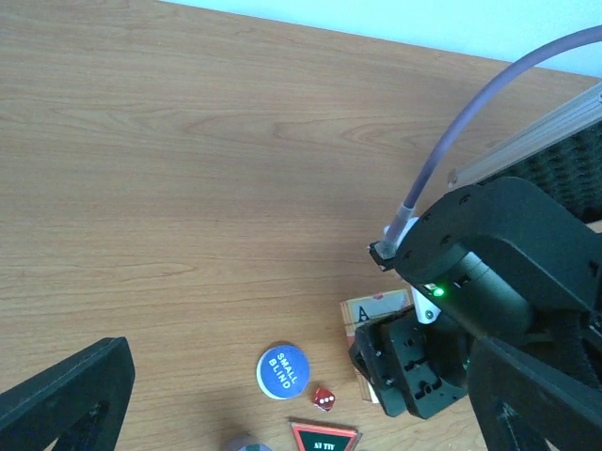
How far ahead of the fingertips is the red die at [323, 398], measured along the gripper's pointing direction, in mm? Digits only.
166
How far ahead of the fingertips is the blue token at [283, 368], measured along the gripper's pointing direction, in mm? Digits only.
184
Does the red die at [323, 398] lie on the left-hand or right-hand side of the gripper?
right
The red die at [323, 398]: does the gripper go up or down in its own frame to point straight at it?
down
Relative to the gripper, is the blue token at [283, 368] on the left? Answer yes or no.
yes
